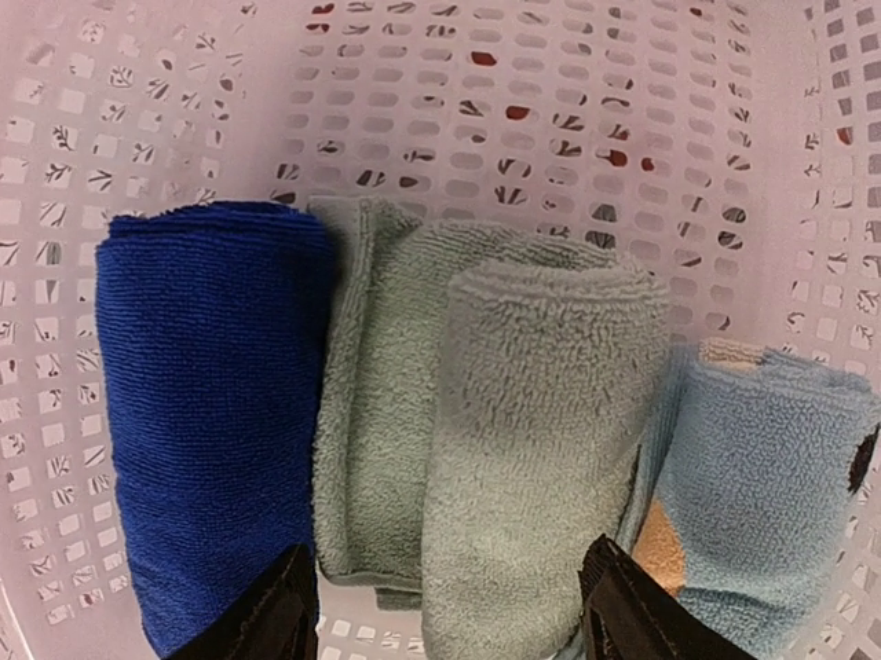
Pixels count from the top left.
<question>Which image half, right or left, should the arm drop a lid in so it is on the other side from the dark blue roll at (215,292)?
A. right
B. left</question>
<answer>A</answer>
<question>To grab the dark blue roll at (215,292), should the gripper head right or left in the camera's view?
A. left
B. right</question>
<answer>A</answer>
